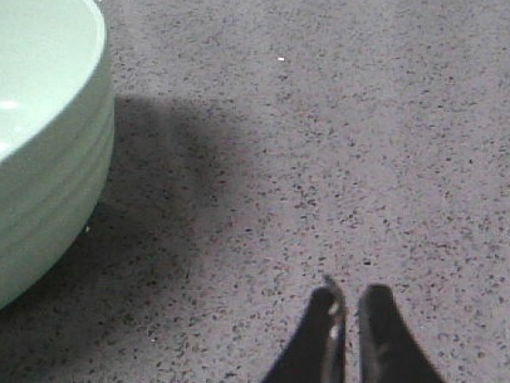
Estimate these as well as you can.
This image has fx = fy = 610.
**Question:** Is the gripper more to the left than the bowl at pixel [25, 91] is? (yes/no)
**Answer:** No.

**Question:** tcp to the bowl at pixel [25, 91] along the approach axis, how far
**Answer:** 8.3 inches.

